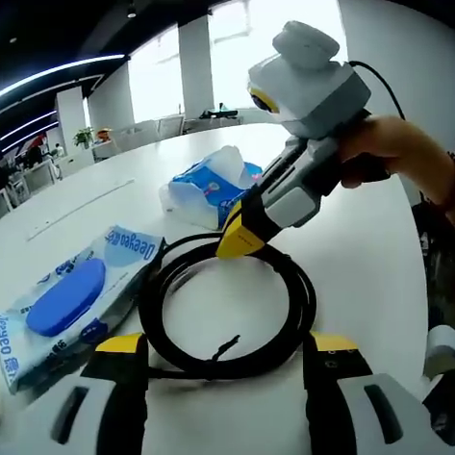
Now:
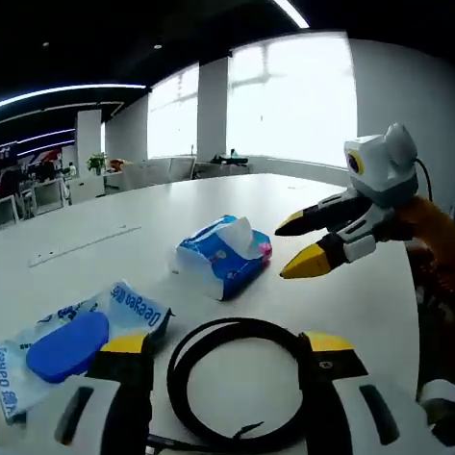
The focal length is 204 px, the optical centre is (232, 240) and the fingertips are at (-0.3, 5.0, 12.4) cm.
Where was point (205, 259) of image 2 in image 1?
[197, 188]
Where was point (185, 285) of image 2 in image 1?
[179, 219]
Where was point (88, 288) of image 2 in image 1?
[85, 241]
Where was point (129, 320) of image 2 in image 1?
[124, 259]
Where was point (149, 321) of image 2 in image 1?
[144, 255]
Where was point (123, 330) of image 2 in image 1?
[118, 270]
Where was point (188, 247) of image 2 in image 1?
[179, 181]
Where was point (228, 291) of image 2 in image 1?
[222, 220]
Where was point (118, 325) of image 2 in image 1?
[114, 266]
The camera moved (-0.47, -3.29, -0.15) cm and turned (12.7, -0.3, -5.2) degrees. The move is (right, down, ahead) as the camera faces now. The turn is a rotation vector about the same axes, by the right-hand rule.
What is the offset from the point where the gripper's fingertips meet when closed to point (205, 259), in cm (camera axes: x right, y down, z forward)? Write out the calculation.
Match in image 1: (197, 188)
Lens distortion: small
Corrected for the turn = (197, 188) rotated by (-12.7, 0.3, 5.2) degrees = (202, 231)
Parallax in y = 231 - 259 = -28 px
Pixels from centre = 231 - 240 = -9 px
Depth = (focal length * move down - pixels from centre * move ahead) / parallax = (204 * (-3.29) - (-9) * (-0.15)) / (-28) = (-671.16 - 1.35) / (-28) = -672.51 / (-28) = 24.0 cm
Right of the camera = (x - centre x) * depth / focal length = (205 - 232) * 24.0 / 204 = -3.2 cm
Down from the camera = (y - centre y) * depth / focal length = (259 - 240) * 24.0 / 204 = 2.2 cm
Offset = (right, down, depth) - fingertips = (-3.2, 2.2, 24.0) - (-0.3, 5.0, 12.4) = (-2.9, -2.8, 11.6) cm
Would the fingertips close on that exact spot? no
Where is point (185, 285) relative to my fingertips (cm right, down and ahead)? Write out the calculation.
Match in image 1: (179, 219)
Lens distortion: too large to triangulate
Depth ≈ 26.4 cm
Right of the camera ≈ -6.3 cm
Down from the camera ≈ 6.0 cm
Offset = (right, down, depth) - fingertips = (-6.3, 6.0, 26.4) - (-0.3, 5.0, 12.4) = (-6.0, 1.0, 14.0) cm
Would the fingertips close on that exact spot? no
